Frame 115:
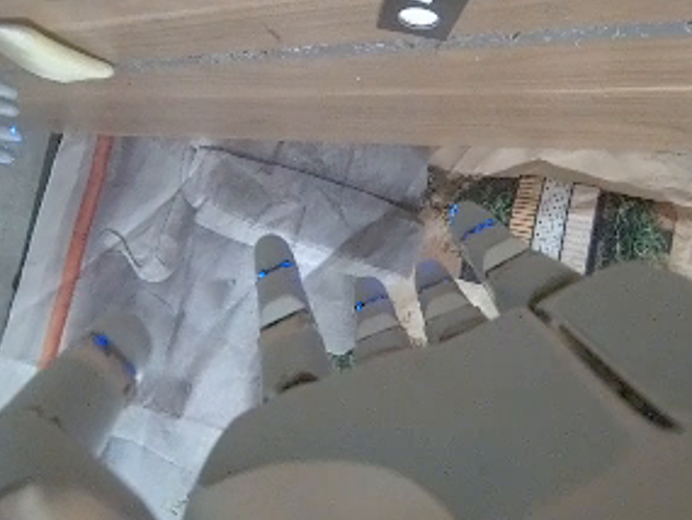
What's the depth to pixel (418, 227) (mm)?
660 mm
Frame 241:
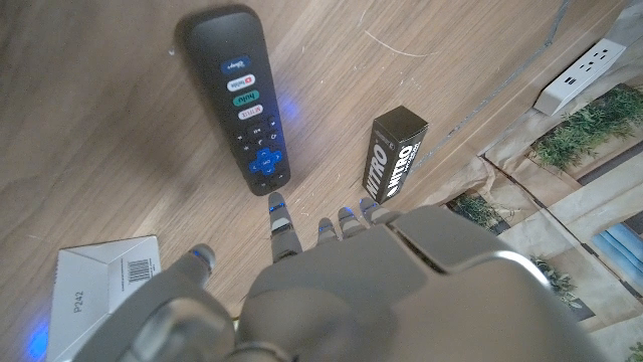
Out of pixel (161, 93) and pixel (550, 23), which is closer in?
Pixel (161, 93)
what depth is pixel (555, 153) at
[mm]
523 mm
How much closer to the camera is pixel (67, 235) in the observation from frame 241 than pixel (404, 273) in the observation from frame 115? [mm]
492 mm
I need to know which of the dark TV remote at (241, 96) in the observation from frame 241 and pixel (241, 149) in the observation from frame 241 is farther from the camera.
Pixel (241, 149) in the observation from frame 241
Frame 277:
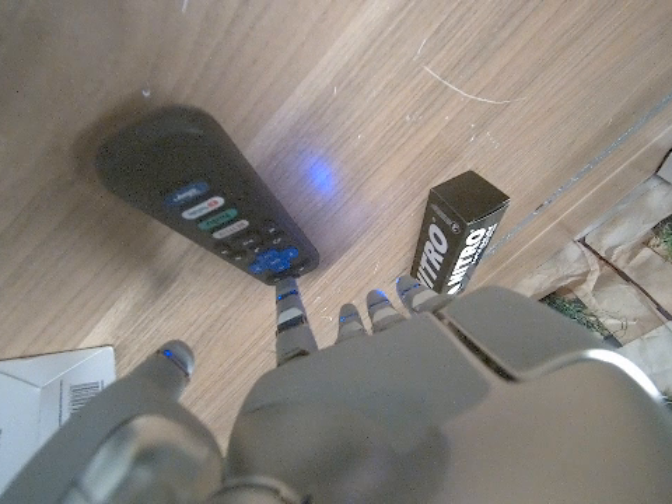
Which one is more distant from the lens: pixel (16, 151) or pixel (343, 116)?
Pixel (343, 116)
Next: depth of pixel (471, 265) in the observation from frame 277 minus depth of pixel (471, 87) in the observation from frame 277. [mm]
90 mm
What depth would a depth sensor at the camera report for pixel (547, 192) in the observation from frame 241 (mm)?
512 mm
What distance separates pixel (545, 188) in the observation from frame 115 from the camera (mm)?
600 mm
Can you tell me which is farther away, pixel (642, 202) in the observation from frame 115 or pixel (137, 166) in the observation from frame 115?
Pixel (137, 166) in the observation from frame 115
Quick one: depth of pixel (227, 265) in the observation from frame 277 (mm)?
200 mm
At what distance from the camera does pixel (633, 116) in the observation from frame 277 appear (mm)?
349 mm
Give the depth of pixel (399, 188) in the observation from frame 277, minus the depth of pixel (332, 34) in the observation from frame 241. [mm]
70 mm
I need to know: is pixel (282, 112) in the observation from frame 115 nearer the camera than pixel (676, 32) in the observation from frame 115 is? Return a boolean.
False
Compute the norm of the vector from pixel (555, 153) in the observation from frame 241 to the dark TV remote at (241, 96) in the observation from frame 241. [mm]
715 mm
